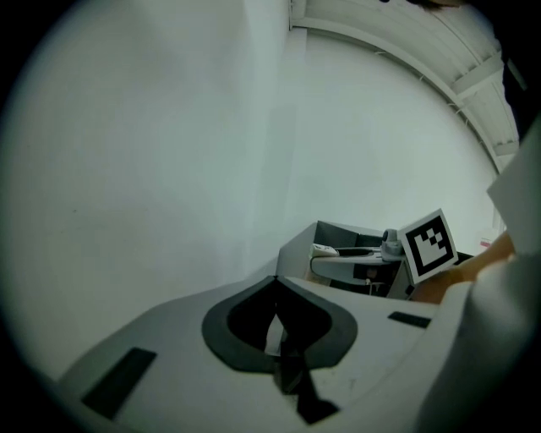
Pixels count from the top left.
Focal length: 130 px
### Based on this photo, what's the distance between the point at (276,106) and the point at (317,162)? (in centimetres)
37.0 cm

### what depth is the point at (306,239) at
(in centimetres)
65.0 cm

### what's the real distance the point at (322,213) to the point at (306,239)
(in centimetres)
16.0 cm

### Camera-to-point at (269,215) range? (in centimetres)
58.5 cm

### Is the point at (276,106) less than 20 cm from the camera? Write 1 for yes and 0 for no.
0

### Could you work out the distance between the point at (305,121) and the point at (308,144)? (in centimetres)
14.3 cm

